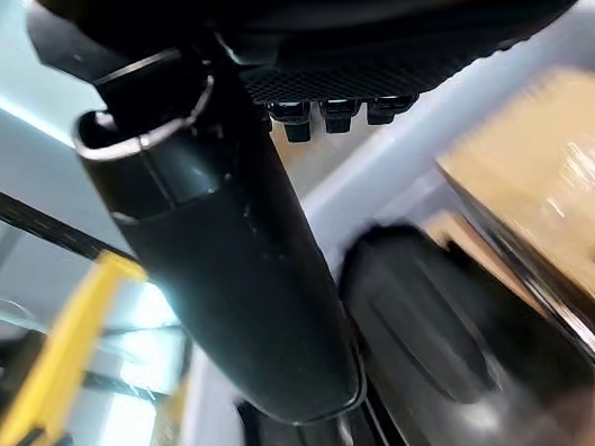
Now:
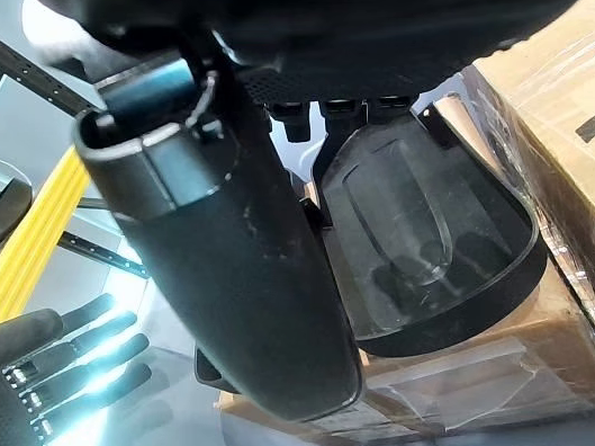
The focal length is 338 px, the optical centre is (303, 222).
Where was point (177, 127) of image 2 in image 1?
on the gripper
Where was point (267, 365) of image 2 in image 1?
on the gripper
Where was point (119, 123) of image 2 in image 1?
on the gripper
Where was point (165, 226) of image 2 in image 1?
on the gripper
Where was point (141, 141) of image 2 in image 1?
on the gripper
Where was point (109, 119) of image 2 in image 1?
on the gripper
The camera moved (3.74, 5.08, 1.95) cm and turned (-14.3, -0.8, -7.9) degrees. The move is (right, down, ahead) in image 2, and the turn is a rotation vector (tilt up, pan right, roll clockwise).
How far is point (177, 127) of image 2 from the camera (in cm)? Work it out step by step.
Same point in image 1: it moves with the camera, so can't triangulate
Estimated depth ≈ 5.2 cm
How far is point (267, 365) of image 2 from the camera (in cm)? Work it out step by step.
Same point in image 1: it moves with the camera, so can't triangulate
Estimated depth ≈ 7.3 cm
